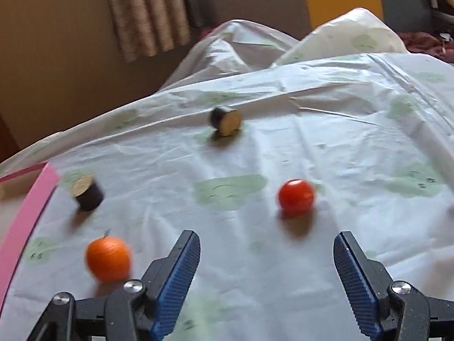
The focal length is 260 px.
- width (the red tomato): 1.1 in
- 3D dist the red tomato near (297, 194) to the sheet near (446, 183): 5.6 in
- depth of the sheet: 7.8 in
